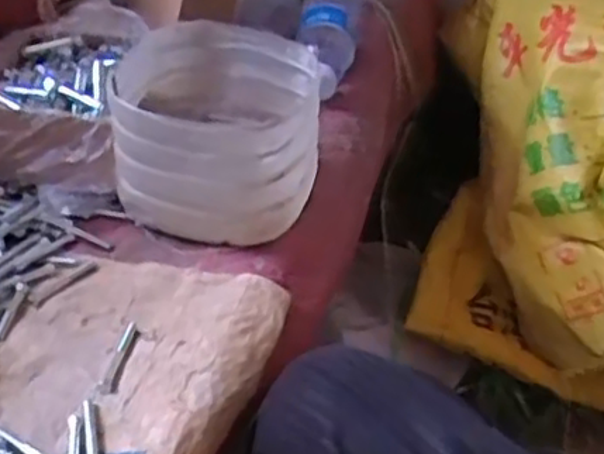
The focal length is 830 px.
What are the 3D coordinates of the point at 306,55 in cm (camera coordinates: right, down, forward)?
(0.3, -13.8, 66.6)

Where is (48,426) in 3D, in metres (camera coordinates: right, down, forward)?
(-0.162, 0.127, 0.535)

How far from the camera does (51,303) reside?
608 millimetres

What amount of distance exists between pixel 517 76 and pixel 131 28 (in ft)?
1.533

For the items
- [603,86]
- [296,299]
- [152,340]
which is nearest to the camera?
[152,340]

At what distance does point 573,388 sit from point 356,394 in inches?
21.78

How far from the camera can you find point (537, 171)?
3.078 feet

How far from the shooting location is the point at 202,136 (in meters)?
0.572

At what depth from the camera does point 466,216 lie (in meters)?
1.016

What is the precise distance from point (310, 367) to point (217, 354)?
0.225ft

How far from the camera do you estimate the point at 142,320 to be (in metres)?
0.593

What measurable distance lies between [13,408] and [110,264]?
0.137 m

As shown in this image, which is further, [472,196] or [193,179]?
[472,196]

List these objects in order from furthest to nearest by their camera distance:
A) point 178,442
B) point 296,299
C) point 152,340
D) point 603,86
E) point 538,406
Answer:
point 538,406
point 603,86
point 296,299
point 152,340
point 178,442

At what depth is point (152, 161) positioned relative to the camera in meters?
0.603

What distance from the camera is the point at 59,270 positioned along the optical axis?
0.636 m

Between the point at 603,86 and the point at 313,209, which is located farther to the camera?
the point at 603,86

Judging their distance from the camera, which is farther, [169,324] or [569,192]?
[569,192]

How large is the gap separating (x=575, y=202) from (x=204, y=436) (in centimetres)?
55.7

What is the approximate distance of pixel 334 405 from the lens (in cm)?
50.2

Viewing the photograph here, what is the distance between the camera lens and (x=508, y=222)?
982mm

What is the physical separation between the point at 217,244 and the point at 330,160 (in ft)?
0.534

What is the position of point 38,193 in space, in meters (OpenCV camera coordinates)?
(-0.208, -0.026, 0.661)
